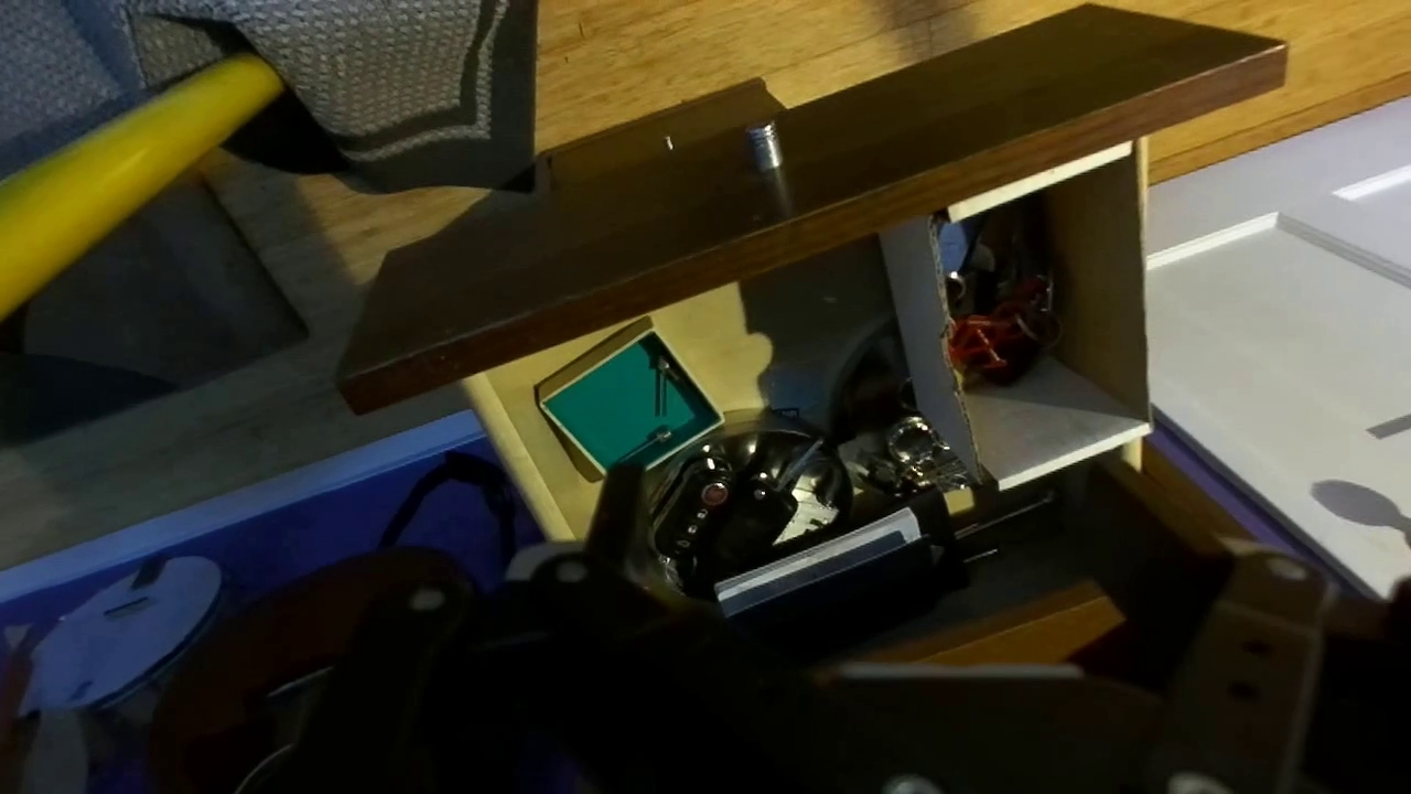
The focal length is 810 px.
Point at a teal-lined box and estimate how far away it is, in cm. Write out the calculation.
Pixel: (604, 406)
Edge pixels: (563, 444), (685, 367)
Span in pixels = √((685 − 563)² + (444 − 367)²) = 144 px
True span ≈ 7.7 cm
Distance from the camera = focal length × true span / span in pixels = 810 × 7.7 / 144 = 43.3 cm
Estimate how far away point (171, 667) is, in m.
1.056
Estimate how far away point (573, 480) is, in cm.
42.8
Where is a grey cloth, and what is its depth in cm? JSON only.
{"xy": [404, 70], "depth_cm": 113.5}
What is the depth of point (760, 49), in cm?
130.4
